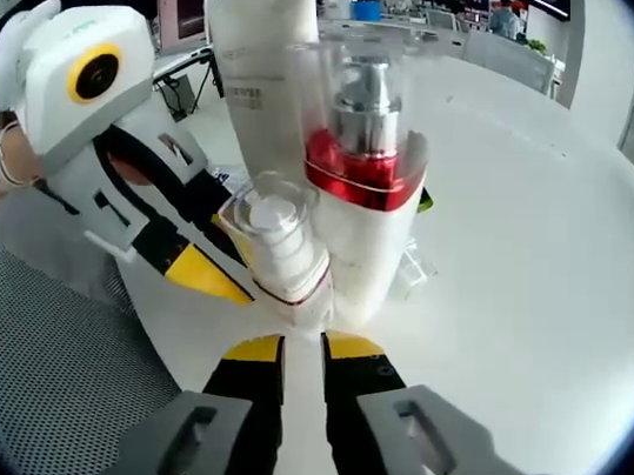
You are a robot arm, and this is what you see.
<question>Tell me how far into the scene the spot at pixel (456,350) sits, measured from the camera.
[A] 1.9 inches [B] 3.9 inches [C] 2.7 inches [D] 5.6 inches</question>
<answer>[D]</answer>
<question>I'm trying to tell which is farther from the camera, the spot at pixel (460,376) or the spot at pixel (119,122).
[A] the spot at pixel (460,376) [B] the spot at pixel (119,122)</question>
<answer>[A]</answer>
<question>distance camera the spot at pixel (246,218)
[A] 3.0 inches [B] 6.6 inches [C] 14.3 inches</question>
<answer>[A]</answer>
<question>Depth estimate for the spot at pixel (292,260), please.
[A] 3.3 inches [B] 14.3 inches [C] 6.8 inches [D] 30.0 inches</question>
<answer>[A]</answer>
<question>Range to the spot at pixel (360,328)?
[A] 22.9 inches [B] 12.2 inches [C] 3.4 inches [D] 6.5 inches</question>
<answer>[D]</answer>
